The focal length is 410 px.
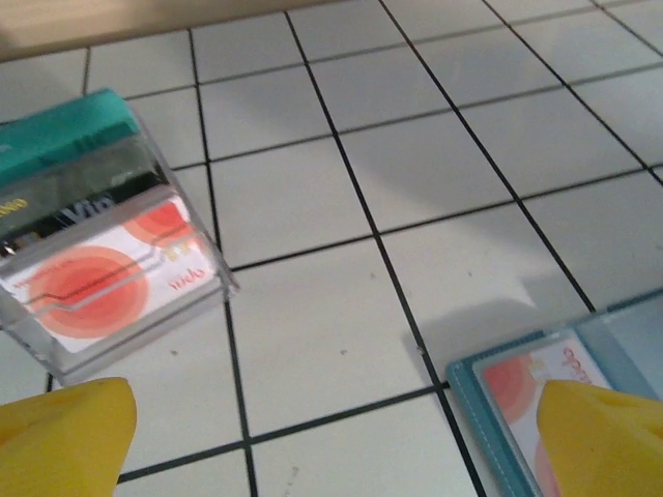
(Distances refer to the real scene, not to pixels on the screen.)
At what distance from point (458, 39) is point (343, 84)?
4.96 inches

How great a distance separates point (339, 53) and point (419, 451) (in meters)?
0.336

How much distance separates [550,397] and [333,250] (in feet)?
0.585

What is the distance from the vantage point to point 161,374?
21.9 cm

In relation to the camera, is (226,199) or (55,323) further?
(226,199)

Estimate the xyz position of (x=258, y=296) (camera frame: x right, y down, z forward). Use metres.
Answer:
(-0.042, 0.027, 0.243)

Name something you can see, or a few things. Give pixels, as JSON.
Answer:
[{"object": "clear case", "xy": [207, 295]}]

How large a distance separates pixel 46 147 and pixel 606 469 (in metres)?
0.274

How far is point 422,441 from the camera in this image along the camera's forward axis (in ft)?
0.642

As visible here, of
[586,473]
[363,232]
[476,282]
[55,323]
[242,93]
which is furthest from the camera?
[242,93]

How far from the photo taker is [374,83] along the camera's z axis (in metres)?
0.350

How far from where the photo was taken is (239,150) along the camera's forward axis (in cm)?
31.2

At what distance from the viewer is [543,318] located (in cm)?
22.7

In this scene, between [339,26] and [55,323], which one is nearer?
[55,323]

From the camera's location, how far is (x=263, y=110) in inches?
13.29

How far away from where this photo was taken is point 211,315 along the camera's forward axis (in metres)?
0.238

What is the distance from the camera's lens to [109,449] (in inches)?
3.34

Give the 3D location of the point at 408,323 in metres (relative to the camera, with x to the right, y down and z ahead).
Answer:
(0.044, 0.041, 0.229)
